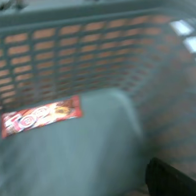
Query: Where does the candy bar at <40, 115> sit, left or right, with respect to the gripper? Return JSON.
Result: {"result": "left"}
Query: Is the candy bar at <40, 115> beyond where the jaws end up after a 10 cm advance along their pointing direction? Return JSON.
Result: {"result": true}
